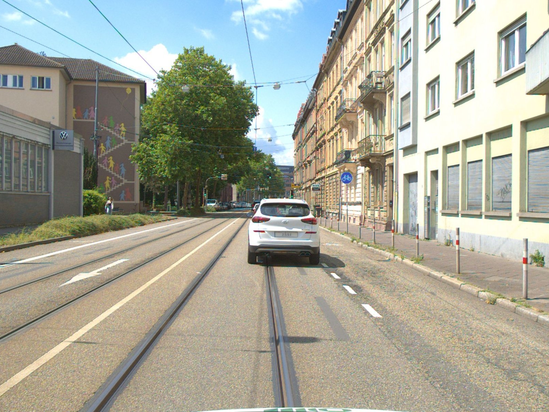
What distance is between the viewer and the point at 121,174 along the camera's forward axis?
202ft

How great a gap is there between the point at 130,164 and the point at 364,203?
33869 mm

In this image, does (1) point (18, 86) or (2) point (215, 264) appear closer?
(2) point (215, 264)

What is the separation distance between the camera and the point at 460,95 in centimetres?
1964

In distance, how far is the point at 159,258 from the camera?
49.4 feet

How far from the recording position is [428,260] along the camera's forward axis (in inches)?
583

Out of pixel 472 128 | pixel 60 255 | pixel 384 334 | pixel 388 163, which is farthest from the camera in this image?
pixel 388 163

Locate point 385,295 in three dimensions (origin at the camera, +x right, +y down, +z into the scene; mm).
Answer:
(1920, 1468, 9581)

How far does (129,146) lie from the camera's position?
61632 millimetres

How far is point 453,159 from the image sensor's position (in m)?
20.4

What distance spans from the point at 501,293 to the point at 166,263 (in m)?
7.87

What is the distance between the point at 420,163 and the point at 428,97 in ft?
8.91

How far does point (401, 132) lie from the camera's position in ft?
86.4

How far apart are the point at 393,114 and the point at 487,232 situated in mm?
13937

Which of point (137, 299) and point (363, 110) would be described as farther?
point (363, 110)

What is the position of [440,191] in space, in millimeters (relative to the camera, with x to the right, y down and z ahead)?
(6374, -518, 21237)

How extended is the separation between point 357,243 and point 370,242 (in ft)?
6.55

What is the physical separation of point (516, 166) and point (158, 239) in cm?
1385

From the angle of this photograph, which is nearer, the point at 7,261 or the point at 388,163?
the point at 7,261

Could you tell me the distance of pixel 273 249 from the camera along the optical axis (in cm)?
1328

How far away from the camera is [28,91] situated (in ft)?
178

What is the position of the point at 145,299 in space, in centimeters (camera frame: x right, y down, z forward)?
(-202, 139, 868)

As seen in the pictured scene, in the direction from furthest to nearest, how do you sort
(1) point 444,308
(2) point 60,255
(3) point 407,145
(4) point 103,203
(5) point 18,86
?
(5) point 18,86 → (4) point 103,203 → (3) point 407,145 → (2) point 60,255 → (1) point 444,308
